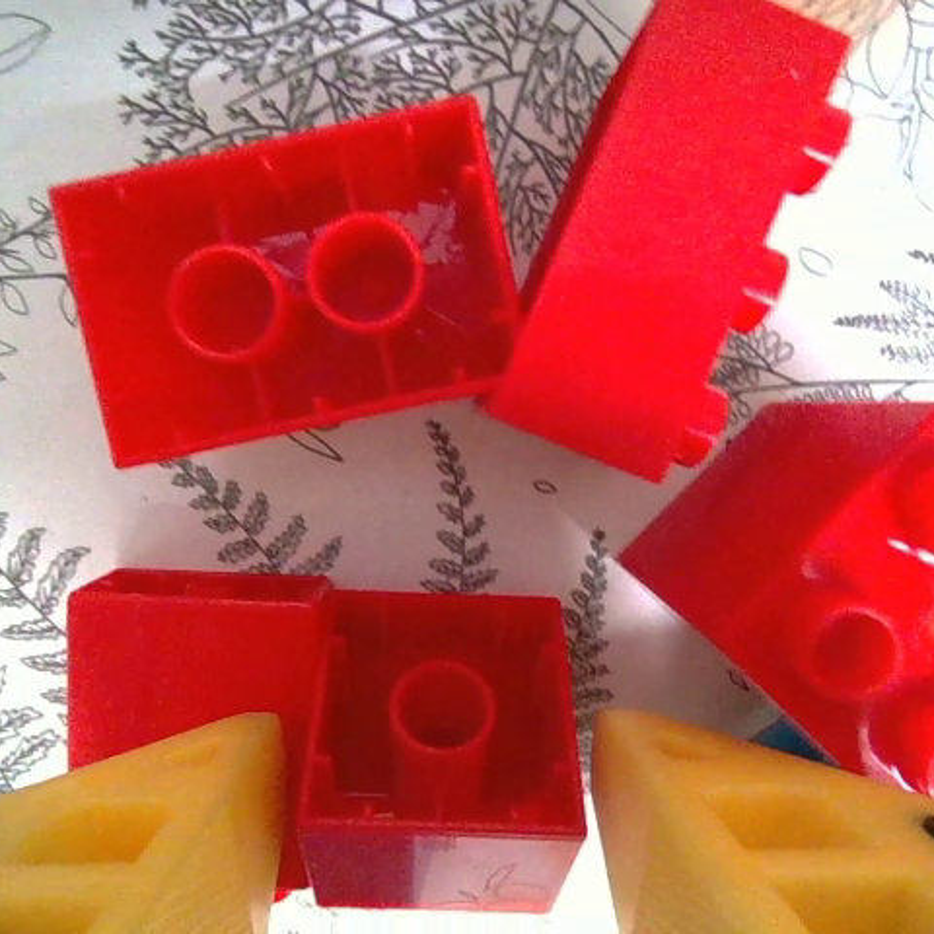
Which side of the image would the small red lego @ [314, 277] move toward on its way to the red plastic brick @ [855, 549], the left or the right?
right
To land on the red plastic brick @ [855, 549], should the small red lego @ [314, 277] move up or down on screen?
down
